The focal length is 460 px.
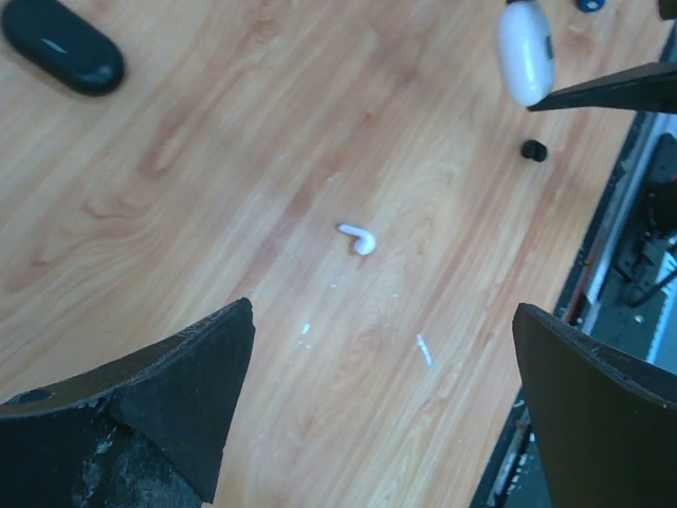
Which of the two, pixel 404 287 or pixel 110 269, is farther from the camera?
pixel 404 287

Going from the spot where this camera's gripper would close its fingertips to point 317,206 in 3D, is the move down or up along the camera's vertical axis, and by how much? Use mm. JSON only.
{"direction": "up", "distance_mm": 55}

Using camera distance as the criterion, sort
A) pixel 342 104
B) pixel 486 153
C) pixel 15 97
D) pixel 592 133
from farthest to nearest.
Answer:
pixel 592 133 > pixel 486 153 > pixel 342 104 > pixel 15 97

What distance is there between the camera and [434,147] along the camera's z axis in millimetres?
398

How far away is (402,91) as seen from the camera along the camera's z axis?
389mm

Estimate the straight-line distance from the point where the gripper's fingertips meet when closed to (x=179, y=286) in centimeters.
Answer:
20.4

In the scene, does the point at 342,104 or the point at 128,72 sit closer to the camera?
the point at 128,72

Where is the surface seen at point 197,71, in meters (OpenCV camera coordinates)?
(-0.097, -0.126, 0.329)

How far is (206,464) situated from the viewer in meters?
0.116

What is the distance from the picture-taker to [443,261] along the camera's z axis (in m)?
0.393

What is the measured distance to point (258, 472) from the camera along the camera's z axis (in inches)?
12.78

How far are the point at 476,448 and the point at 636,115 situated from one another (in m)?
0.426

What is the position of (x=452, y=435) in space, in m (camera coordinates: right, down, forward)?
(0.099, 0.157, 0.385)

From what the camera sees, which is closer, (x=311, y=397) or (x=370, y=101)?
(x=311, y=397)

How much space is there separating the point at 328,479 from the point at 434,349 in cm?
13.2

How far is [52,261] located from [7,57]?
12.2 centimetres

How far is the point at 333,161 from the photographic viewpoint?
361 mm

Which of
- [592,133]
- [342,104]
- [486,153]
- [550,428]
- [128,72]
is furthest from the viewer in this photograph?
[592,133]

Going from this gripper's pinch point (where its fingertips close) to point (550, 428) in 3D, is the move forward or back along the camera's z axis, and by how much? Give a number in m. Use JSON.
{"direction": "back", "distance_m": 0.037}

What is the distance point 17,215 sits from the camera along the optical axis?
0.286m

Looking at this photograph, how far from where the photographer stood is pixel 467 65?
16.44 inches

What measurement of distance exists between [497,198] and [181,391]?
37.9cm

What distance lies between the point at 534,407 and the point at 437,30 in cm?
37.8

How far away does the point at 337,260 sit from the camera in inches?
14.07

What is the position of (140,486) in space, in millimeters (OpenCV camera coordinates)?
(-35, 41, 85)

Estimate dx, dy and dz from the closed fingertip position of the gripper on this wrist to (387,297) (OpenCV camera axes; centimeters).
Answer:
(2.6, 1.7, 22.3)

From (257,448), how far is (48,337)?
0.489ft
